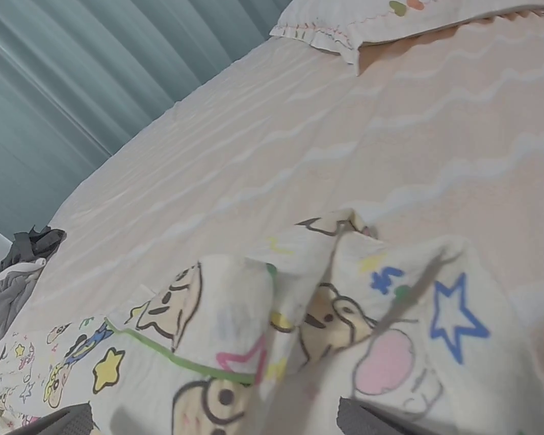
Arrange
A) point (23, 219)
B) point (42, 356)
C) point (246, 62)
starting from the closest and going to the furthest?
1. point (42, 356)
2. point (246, 62)
3. point (23, 219)

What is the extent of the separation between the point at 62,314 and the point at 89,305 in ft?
0.259

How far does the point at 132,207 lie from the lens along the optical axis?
383 mm

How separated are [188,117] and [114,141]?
1132 mm

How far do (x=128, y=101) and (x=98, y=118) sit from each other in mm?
232

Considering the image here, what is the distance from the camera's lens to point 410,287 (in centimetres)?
8.5

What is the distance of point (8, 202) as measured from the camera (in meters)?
1.554

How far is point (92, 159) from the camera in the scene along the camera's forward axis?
4.908 ft

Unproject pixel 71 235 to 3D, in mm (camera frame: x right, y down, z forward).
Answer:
(-495, 24, 540)

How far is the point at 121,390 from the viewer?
75 millimetres

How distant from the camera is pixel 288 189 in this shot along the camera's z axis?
0.655 ft

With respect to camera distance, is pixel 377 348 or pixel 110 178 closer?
pixel 377 348

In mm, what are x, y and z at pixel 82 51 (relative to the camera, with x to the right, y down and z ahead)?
(-944, -977, 1123)

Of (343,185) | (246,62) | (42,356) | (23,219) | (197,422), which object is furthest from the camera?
(23,219)

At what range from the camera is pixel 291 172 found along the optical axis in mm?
213

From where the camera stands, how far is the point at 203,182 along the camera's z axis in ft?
0.956

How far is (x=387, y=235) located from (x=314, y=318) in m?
0.059

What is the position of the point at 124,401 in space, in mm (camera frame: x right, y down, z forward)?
(-52, 67, 71)

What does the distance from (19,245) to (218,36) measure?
1.292m

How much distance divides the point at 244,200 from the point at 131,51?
58.34 inches

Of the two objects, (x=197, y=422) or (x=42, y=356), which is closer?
(x=197, y=422)

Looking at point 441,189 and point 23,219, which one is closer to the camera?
point 441,189

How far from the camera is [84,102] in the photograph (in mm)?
1293
